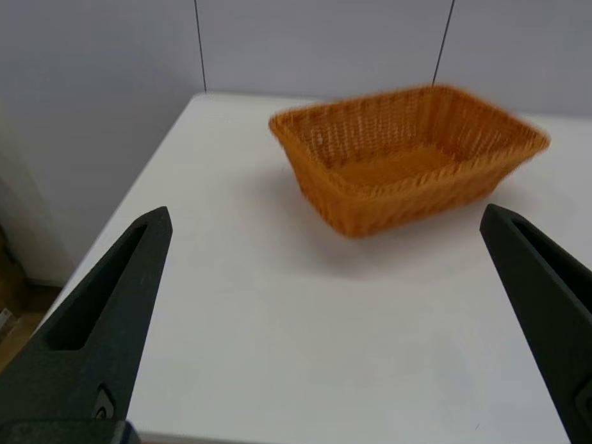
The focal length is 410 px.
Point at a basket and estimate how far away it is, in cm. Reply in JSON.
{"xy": [409, 157], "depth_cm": 60.1}
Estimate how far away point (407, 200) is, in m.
0.415
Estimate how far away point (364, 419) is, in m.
0.315
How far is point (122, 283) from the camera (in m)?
0.088
